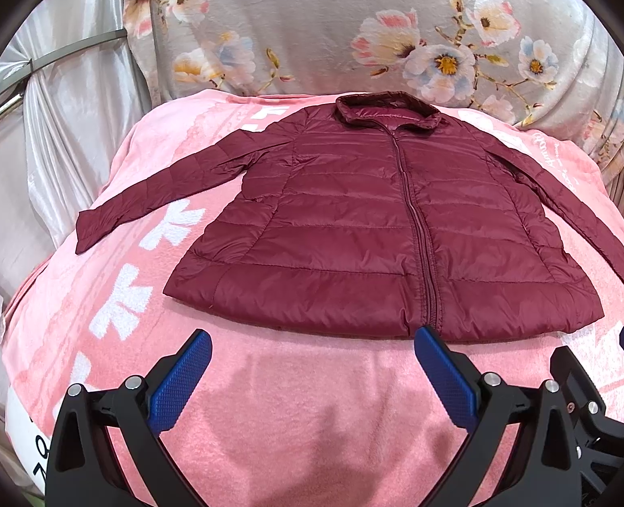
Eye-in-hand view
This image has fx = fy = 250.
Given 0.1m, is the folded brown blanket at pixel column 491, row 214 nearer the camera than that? The camera can't see the folded brown blanket from here.
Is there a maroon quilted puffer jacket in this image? Yep
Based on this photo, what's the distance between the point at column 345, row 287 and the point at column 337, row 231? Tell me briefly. Just about 0.073m.
